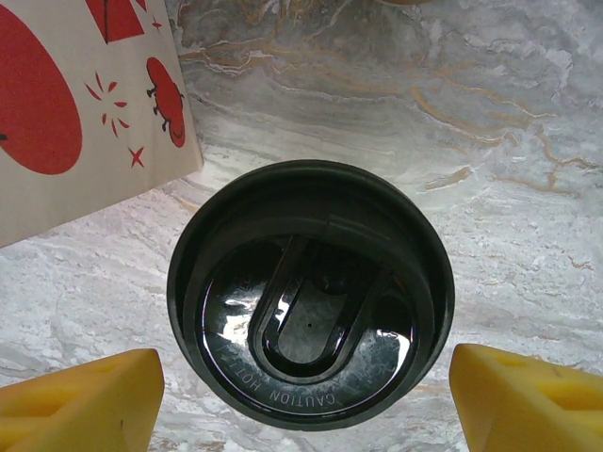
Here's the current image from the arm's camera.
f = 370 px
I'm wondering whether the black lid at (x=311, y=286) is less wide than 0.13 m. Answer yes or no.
yes
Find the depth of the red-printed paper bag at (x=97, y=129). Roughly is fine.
It's about 0.11 m away.
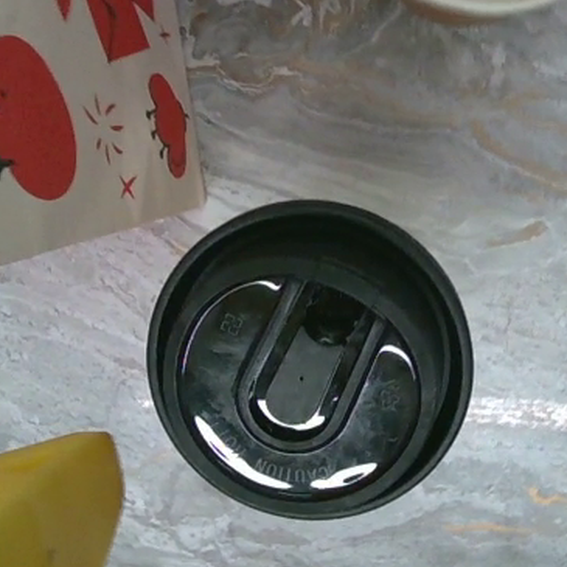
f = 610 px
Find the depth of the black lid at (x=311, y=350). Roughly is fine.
It's about 0.15 m away.
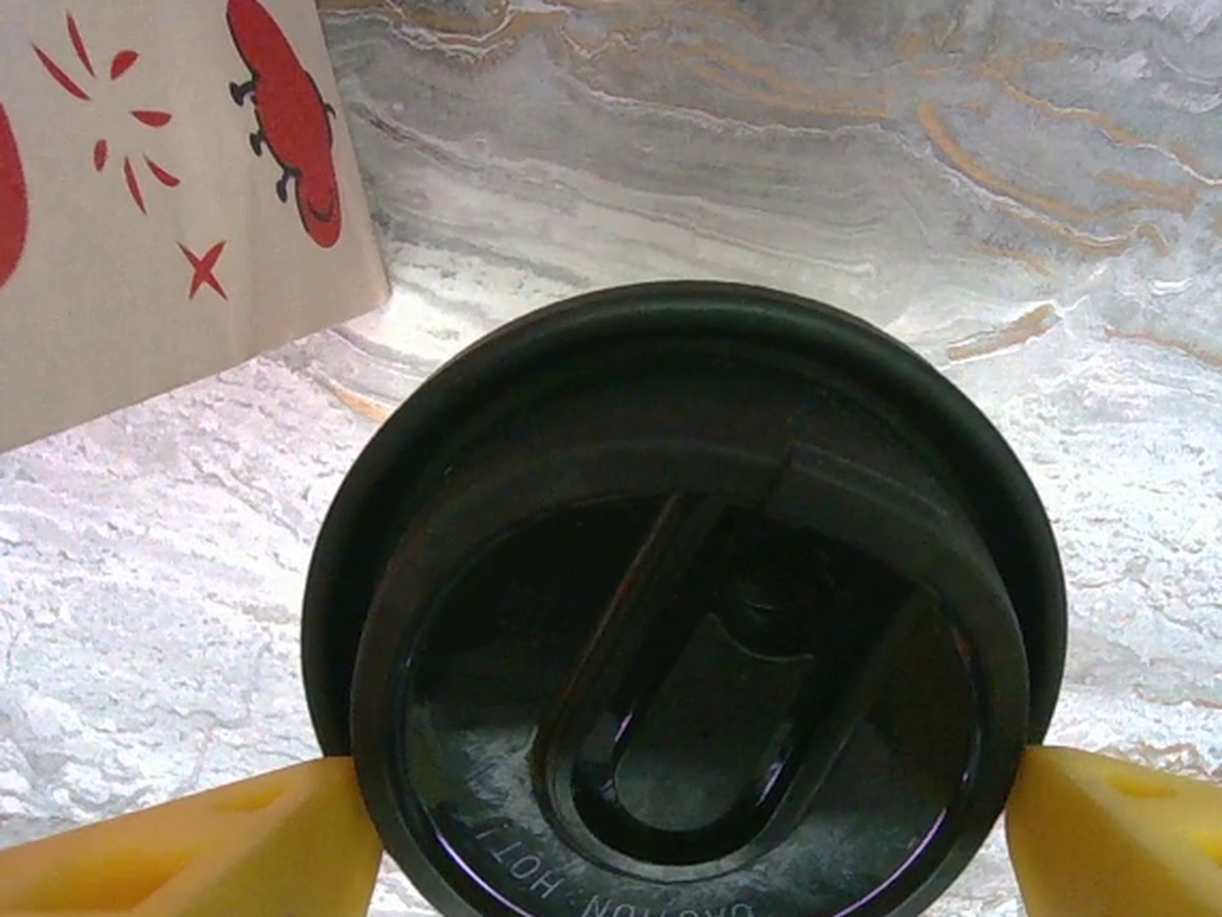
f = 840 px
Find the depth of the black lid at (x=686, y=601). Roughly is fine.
It's about 0.08 m away.
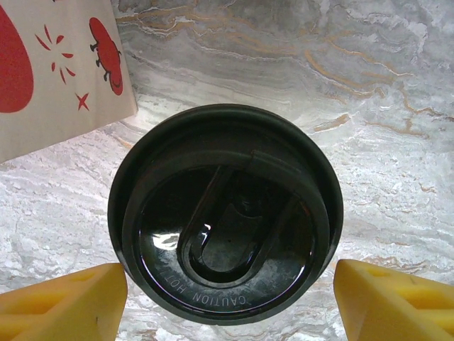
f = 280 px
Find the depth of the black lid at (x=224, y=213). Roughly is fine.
It's about 0.08 m away.
